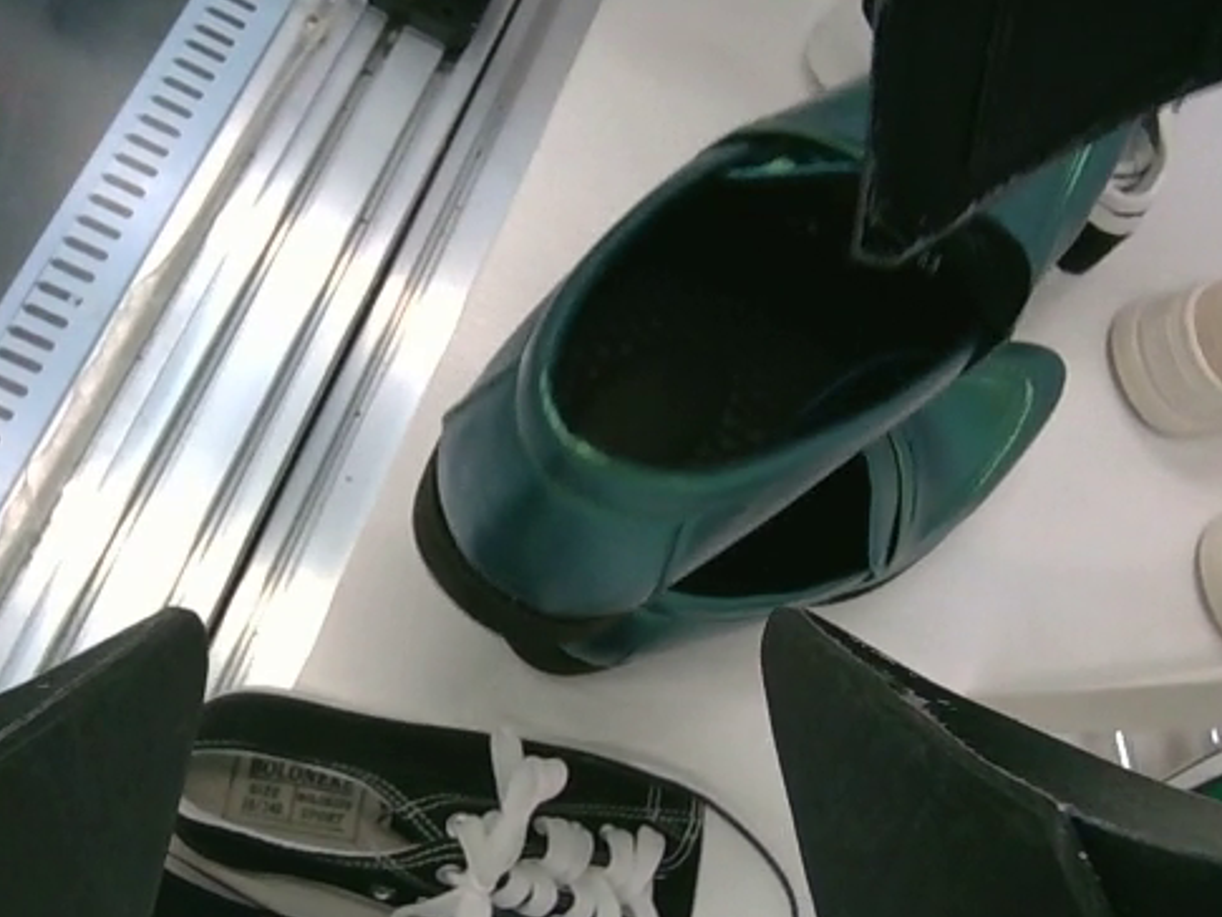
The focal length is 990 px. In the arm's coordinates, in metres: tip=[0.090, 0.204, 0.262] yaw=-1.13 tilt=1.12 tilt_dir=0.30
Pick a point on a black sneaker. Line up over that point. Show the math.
Black sneaker: at (447, 842)
Going straight down, the gripper lands at: (307, 698)
Error right in the picture ≈ 0.038 m
Error up in the picture ≈ -0.048 m
Picture right, in the arm's axes = (cos(yaw), sin(yaw)) = (cos(-1.13), sin(-1.13)) = (0.427, -0.904)
Picture up, in the arm's axes = (-sin(yaw), cos(yaw)) = (0.904, 0.427)
Move = error right · picture right + error up · picture up = 0.038 · (0.427, -0.904) + (-0.048) · (0.904, 0.427) = (-0.027, -0.055) m
Target = tip + move = (0.090, 0.204) + (-0.027, -0.055) = (0.063, 0.149) m
Length of the move = √((-0.027)² + (-0.055)²) = 0.061 m
Lined up before moving (within 0.02 m)? 0.061 ≥ 0.02, so no
